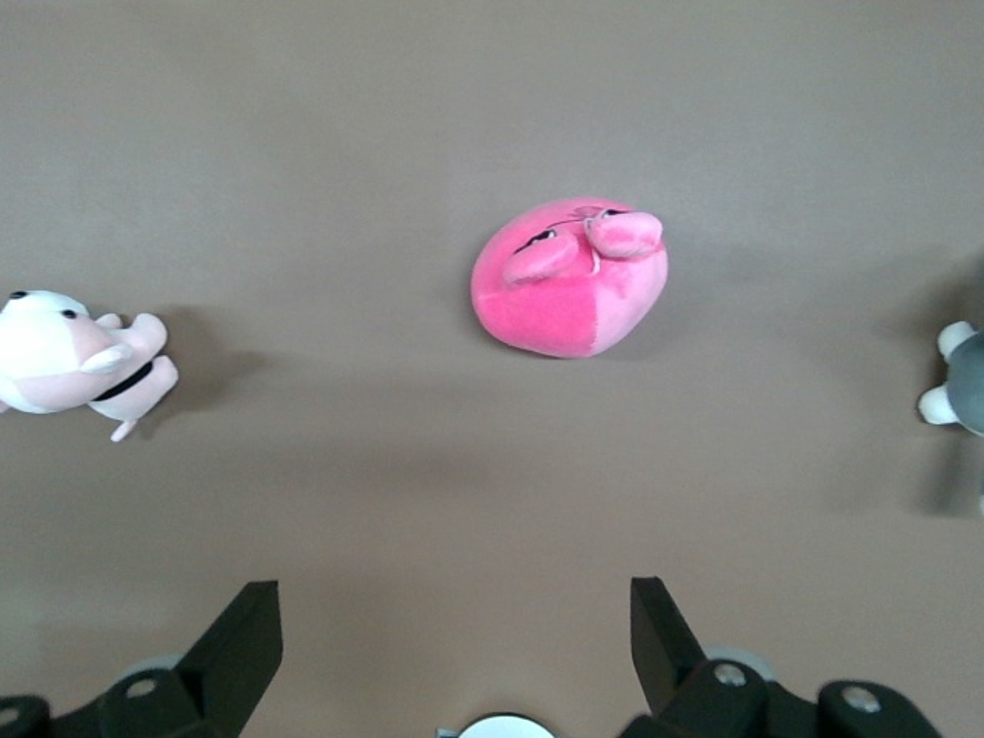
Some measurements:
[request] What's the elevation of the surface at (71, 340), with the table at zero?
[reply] Roughly 14 cm
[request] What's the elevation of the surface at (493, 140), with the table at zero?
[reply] Roughly 0 cm
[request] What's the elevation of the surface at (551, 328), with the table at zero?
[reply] Roughly 11 cm
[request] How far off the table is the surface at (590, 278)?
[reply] Roughly 14 cm
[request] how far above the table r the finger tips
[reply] Roughly 51 cm
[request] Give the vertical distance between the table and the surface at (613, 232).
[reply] Roughly 17 cm
